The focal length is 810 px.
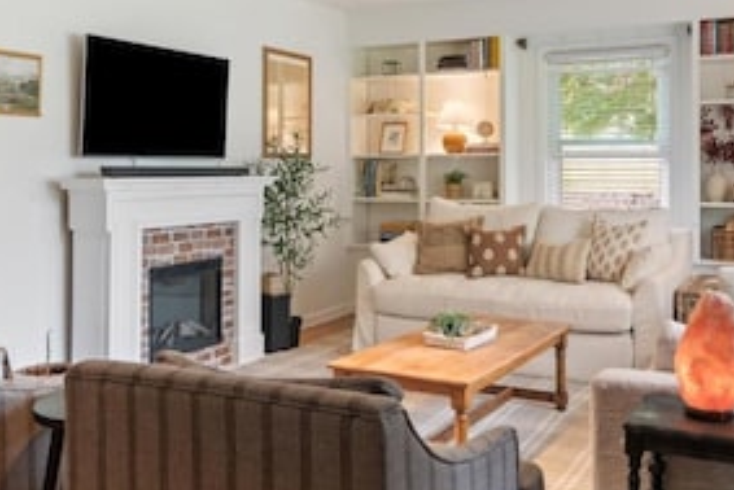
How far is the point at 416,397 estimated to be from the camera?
13.7ft

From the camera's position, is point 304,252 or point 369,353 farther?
point 304,252

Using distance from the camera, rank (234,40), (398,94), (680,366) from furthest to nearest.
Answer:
(398,94), (234,40), (680,366)

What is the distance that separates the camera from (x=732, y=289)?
3707 millimetres

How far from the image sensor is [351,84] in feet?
21.4

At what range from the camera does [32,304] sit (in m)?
4.10

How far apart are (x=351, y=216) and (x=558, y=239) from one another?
2.03 m

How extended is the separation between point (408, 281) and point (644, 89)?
2285mm

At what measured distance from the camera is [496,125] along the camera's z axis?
6005 millimetres

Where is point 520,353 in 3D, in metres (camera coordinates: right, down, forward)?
(0.65, 0.45, 3.42)

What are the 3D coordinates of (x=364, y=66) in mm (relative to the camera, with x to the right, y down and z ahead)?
(-8, -1485, 6584)

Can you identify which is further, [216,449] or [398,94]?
[398,94]

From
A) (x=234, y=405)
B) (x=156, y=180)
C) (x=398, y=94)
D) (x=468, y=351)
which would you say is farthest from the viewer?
(x=398, y=94)

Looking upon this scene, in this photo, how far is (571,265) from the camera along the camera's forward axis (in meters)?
4.75

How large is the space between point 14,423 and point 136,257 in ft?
6.99

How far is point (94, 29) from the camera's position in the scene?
4333 mm

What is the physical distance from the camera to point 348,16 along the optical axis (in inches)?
253

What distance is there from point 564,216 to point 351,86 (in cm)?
227

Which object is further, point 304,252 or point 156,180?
point 304,252

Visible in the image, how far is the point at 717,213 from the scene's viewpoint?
5.38 metres

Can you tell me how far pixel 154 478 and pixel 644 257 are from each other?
367 centimetres

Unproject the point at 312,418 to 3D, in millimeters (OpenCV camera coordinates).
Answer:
(-85, 280, 1365)

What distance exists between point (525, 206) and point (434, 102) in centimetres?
140
